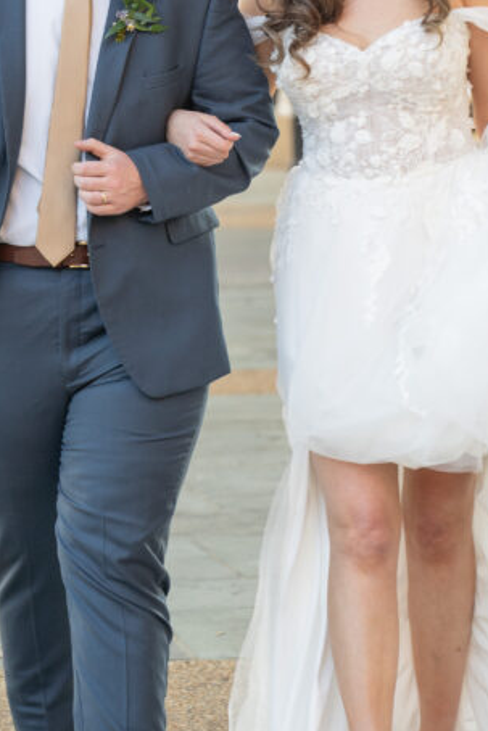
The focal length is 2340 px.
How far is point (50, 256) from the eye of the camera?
431 centimetres

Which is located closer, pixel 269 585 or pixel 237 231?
pixel 269 585

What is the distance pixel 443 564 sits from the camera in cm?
453

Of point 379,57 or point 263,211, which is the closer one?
point 379,57

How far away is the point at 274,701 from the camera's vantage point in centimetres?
452

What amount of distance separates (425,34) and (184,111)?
49cm

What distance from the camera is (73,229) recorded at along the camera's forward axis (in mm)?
4321

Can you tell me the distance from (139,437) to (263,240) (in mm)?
10977

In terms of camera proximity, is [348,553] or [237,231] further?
[237,231]

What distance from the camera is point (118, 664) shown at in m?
4.29

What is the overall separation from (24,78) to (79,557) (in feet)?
2.90

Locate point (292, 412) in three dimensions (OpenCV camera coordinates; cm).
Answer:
(9, 9, 444)

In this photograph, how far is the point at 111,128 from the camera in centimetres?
428

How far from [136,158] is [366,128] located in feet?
1.61

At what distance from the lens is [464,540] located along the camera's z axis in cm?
453

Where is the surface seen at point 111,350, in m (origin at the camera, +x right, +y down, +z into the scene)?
(-0.24, -0.03, 4.31)

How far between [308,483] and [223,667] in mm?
1455

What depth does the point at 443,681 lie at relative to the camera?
4555 mm

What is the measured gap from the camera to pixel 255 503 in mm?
7811

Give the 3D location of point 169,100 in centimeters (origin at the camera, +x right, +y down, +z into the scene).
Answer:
(-14, -49, 436)

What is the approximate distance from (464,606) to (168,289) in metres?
0.86
